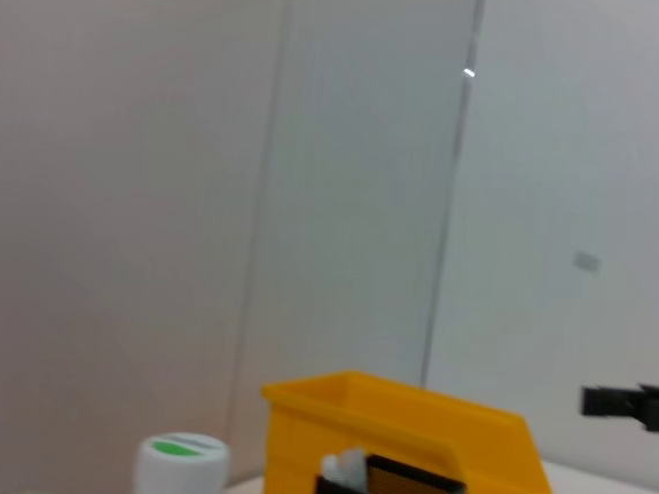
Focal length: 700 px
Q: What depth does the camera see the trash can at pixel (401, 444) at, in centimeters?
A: 52.0 centimeters
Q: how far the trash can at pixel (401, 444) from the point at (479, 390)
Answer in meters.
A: 0.464 meters
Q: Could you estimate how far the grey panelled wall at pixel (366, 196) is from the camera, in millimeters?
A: 821 millimeters
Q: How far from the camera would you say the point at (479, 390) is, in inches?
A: 37.6 inches
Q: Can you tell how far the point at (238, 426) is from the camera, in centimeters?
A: 69.0 centimeters
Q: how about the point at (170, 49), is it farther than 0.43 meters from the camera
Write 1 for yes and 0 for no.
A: 1
